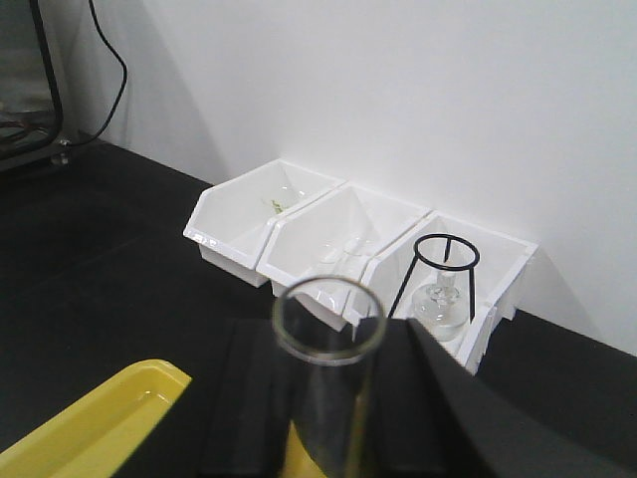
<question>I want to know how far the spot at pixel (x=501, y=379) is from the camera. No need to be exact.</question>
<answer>About 24 in.</answer>
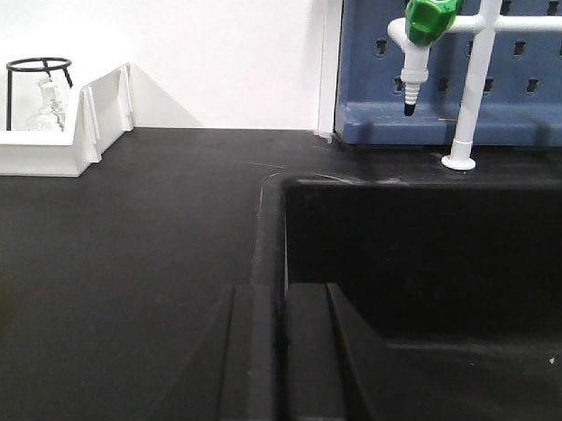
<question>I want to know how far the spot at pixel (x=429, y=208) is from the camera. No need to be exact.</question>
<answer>About 23 in.</answer>
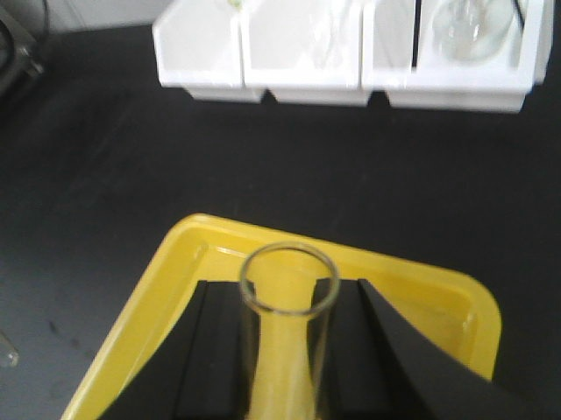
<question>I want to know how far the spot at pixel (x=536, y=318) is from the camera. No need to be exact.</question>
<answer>About 13 in.</answer>
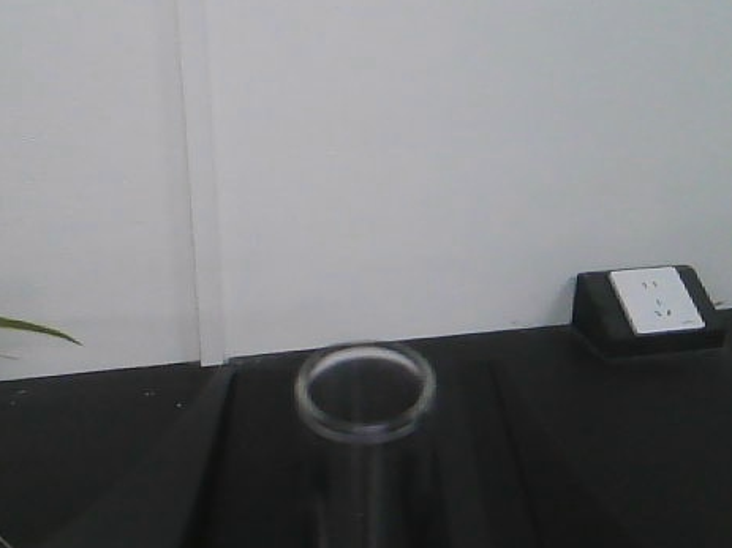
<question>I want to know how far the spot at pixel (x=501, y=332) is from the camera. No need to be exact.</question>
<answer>About 37 in.</answer>
